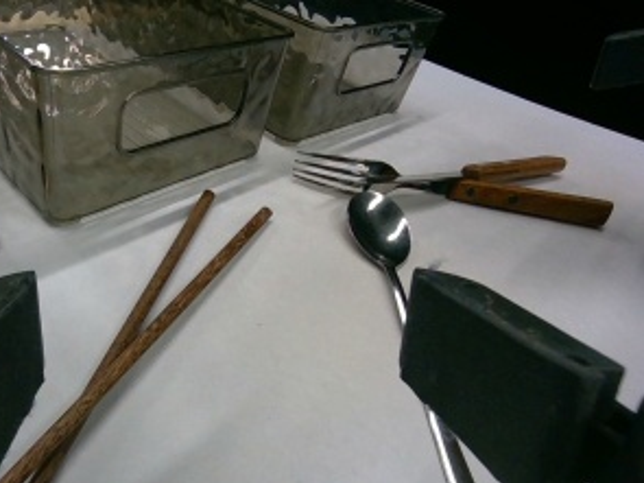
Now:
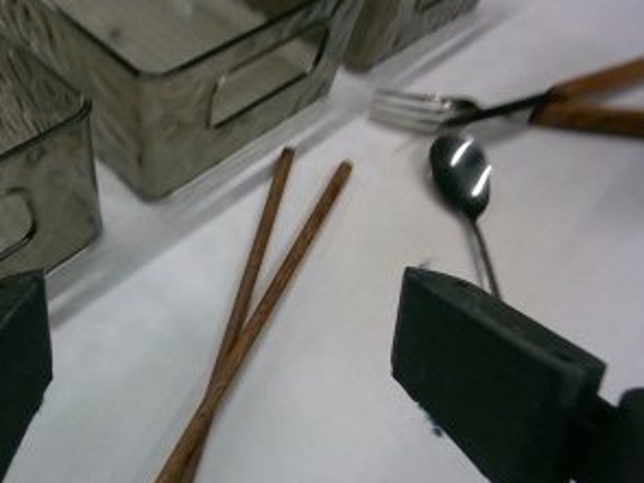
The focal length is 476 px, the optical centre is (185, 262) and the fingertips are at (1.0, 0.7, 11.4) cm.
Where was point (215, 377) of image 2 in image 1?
[85, 392]
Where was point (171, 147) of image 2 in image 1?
[76, 162]
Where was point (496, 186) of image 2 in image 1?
[416, 244]
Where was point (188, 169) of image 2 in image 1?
[99, 196]
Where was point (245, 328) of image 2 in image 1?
[131, 344]
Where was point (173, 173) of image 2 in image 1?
[81, 196]
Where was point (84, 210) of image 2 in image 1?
out of view
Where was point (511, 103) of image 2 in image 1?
[430, 180]
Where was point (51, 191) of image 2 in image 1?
out of view
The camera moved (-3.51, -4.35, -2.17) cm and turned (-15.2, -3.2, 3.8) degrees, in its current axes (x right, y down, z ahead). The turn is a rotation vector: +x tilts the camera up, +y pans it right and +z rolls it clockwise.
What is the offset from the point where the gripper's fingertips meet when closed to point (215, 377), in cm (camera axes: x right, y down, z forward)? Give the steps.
Same point in image 1: (85, 392)
Lens distortion: small
With the camera's turn undone = (85, 392) rotated by (15.2, 3.2, -3.8) degrees = (120, 267)
Parallax in y = 267 − 377 = -110 px
Pixels from centre = 267 − 262 = 5 px
Depth = (focal length × move down − pixels from centre × move ahead) ÷ parallax = (476 × (-4.35) − 5 × (-2.17)) ÷ (-110) = (-2070.6 − (-10.85)) ÷ (-110) = -2059.75 ÷ (-110) = 18.7 cm
Right of the camera = (x − centre x) × depth ÷ focal length = (215 − 185) × 18.7 ÷ 476 = 1.2 cm
Down from the camera = (y − centre y) × depth ÷ focal length = (377 − 262) × 18.7 ÷ 476 = 4.5 cm
From the fingertips = (right, down, depth) − fingertips = (1.2, 4.5, 18.7) − (1.0, 0.7, 11.4) = (0.2, 3.8, 7.3) cm
Is that point where the fingertips would close? no
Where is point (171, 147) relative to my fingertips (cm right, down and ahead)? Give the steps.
Same point in image 1: (76, 162)
Lens distortion: small
With the camera's turn undone = (76, 162) rotated by (15.2, 3.2, -3.8) degrees = (83, 29)
Parallax in y = 29 − 147 = -118 px
Pixels from centre = 29 − 262 = -233 px
Depth = (focal length × move down − pixels from centre × move ahead) ÷ parallax = (476 × (-4.35) − (-233) × (-2.17)) ÷ (-118) = (-2070.6 − 505.61) ÷ (-118) = -2576.21 ÷ (-118) = 21.8 cm
Right of the camera = (x − centre x) × depth ÷ focal length = (171 − 185) × 21.8 ÷ 476 = -0.6 cm
Down from the camera = (y − centre y) × depth ÷ focal length = (147 − 262) × 21.8 ÷ 476 = -5.3 cm
From the fingertips = (right, down, depth) − fingertips = (-0.6, -5.3, 21.8) − (1.0, 0.7, 11.4) = (-1.6, -6.0, 10.4) cm
Is that point where the fingertips would close? no
